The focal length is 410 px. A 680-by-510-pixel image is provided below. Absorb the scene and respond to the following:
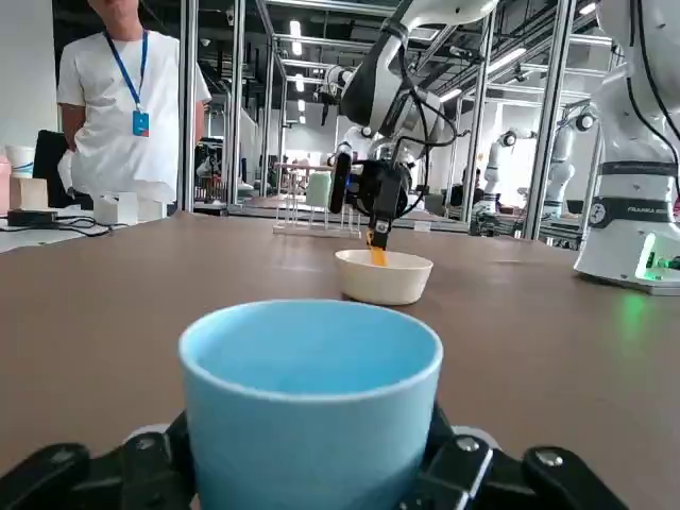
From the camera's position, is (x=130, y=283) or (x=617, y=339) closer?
(x=617, y=339)

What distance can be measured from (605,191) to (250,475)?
2.658ft

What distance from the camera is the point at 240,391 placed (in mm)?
86

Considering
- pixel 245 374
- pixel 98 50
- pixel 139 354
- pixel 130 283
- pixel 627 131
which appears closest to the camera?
pixel 245 374

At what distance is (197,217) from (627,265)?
3.668 feet

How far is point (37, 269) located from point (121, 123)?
46.21 inches

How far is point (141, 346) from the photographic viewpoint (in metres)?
0.30

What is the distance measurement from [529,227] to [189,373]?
156.1 centimetres

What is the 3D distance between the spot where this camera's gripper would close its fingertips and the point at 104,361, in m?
0.20

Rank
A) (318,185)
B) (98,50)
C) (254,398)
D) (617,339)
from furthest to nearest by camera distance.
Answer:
(98,50) > (318,185) > (617,339) > (254,398)

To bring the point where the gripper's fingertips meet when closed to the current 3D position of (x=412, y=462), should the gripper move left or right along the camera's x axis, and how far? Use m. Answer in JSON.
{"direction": "right", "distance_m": 0.026}

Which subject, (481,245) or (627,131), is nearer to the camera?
(627,131)

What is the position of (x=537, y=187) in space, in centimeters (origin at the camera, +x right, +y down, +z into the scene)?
(68.6, -25.8, 144.1)

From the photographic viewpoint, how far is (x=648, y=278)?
0.68m

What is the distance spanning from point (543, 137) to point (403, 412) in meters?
1.53

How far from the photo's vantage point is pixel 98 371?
26.3cm

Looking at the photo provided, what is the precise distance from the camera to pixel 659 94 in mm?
640

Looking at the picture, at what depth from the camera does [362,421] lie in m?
0.09

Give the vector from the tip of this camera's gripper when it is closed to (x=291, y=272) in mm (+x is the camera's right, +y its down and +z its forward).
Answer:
(-65, -34, 447)

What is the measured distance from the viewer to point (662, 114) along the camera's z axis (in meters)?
0.65

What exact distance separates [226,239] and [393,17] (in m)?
0.53

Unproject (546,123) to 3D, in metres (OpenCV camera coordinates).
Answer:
(0.689, -0.461, 1.376)

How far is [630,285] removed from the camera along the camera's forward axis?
2.245ft

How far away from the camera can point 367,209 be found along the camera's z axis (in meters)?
0.66

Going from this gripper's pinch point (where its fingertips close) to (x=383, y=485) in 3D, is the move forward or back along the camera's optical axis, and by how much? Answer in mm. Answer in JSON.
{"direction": "back", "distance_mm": 60}

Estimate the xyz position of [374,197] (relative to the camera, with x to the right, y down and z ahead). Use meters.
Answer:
(0.051, -0.099, 0.644)

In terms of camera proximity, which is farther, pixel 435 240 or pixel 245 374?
pixel 435 240
